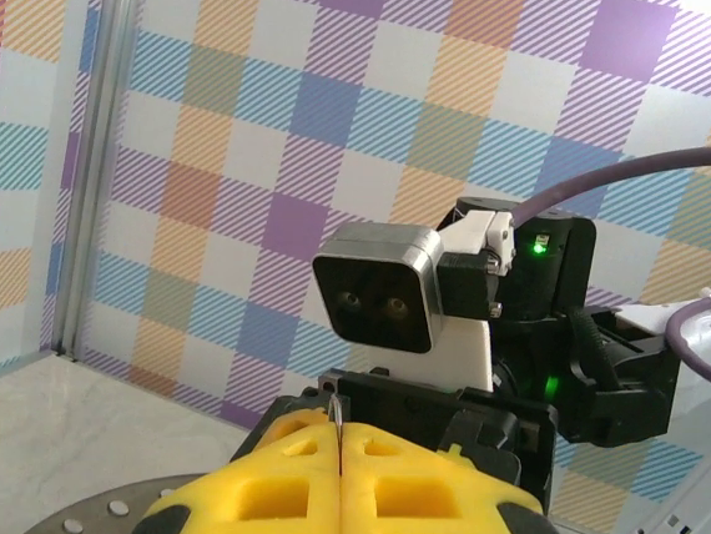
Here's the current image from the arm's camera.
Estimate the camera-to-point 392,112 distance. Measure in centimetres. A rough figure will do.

Looks like 68 cm.

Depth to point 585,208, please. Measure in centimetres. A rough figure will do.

Close to 66 cm.

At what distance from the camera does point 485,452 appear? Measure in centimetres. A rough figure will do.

16 cm from the camera.

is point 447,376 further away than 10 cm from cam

yes

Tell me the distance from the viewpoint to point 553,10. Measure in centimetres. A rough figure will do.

The camera is 63 cm from point 553,10.

